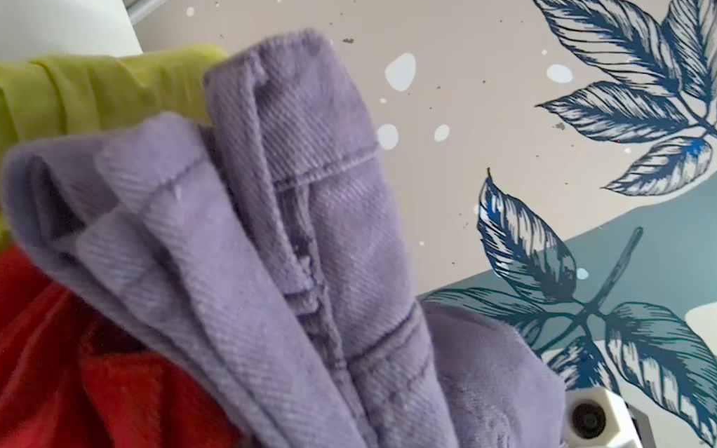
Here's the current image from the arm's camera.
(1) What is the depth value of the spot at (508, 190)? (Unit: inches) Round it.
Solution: 19 inches
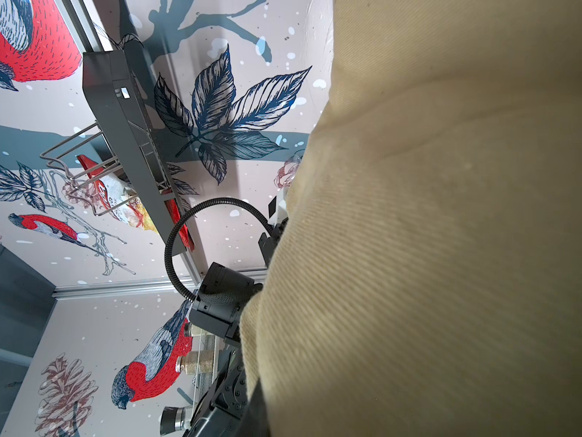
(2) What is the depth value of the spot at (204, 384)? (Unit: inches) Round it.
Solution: 31 inches
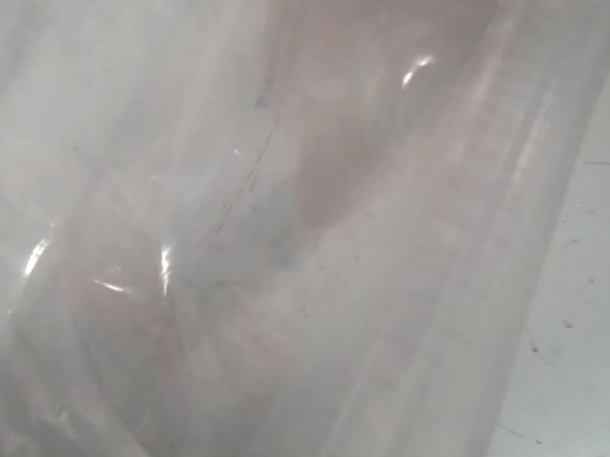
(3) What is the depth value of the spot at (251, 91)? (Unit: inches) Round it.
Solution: 8 inches
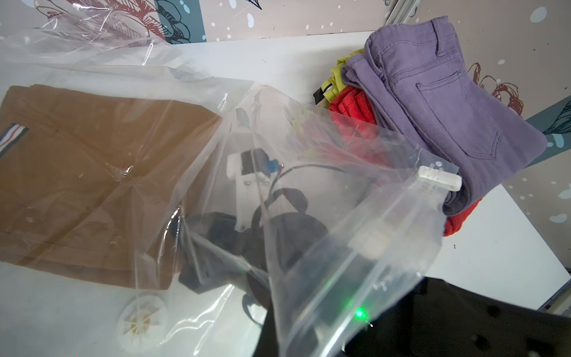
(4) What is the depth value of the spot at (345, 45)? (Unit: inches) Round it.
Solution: 22 inches
